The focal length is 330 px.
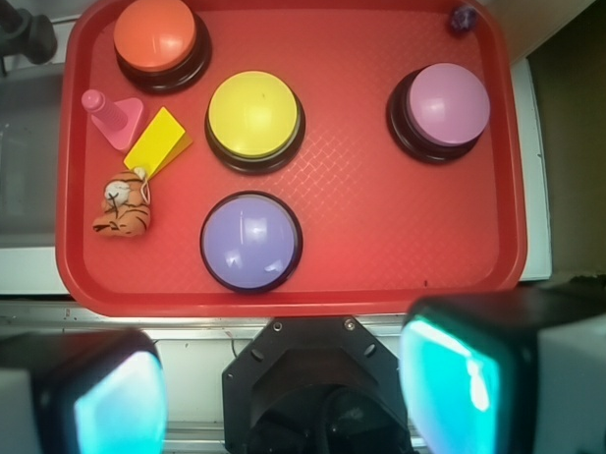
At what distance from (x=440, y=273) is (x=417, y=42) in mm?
213

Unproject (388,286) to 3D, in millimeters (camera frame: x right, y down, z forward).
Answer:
(74, 51, 282)

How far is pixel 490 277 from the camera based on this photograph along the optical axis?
0.943ft

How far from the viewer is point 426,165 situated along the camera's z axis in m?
0.29

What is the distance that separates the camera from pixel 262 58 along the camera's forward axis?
287 millimetres

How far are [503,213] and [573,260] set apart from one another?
79 mm

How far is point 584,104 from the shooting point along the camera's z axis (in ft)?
0.88

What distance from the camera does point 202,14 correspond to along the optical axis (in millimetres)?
286

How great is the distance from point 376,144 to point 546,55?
0.20m

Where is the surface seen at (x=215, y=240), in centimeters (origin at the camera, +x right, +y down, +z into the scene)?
(-6.6, 1.0, 24.2)

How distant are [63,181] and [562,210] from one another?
44.8 cm

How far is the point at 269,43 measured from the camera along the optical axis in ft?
0.94

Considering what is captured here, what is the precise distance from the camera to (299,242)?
10.25 inches

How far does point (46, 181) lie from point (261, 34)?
0.773ft

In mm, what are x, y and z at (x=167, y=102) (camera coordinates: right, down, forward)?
(-120, -110, 278)

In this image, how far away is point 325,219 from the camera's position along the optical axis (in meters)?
0.28

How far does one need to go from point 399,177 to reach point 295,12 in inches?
7.07

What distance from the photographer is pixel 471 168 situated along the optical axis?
0.29 metres
